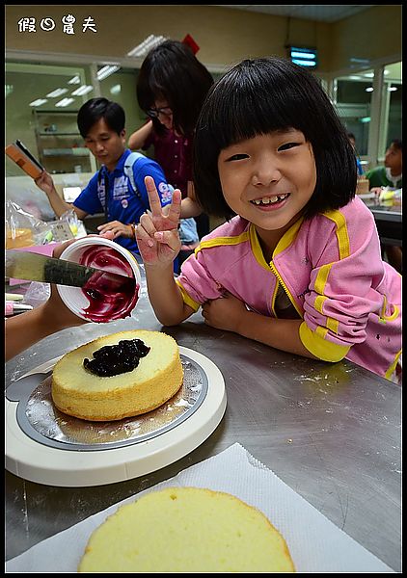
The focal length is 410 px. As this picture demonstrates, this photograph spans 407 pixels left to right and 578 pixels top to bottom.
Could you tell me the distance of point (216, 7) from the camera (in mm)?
5363

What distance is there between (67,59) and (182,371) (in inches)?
186

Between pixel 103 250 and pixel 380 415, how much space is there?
0.59 meters

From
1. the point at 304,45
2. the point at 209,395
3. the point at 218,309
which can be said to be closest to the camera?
the point at 209,395

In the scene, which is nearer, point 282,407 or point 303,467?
point 303,467

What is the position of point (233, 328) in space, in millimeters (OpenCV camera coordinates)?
(71, 94, 975)

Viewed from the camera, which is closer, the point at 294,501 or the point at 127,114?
the point at 294,501

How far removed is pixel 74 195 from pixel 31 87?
1.56m

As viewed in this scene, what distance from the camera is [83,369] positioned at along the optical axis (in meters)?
0.69

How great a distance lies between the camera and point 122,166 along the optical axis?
2121 millimetres

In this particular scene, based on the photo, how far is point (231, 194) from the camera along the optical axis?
0.86 m

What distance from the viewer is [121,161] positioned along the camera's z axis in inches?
84.0

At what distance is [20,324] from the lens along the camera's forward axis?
84cm

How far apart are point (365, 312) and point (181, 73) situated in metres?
1.36

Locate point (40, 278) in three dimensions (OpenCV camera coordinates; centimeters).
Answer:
(-23, -1, 59)

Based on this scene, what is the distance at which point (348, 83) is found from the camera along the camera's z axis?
21.2 ft

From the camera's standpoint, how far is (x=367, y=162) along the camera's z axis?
6414 millimetres

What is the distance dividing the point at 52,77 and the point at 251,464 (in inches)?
193

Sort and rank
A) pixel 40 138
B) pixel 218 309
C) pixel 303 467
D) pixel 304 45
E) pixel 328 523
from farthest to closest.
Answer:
pixel 304 45 > pixel 40 138 > pixel 218 309 > pixel 303 467 > pixel 328 523

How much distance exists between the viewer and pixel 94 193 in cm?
246

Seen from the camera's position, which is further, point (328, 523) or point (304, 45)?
point (304, 45)

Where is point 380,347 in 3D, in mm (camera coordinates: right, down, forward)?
(424, 140, 992)

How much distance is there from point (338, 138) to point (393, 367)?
1.84ft
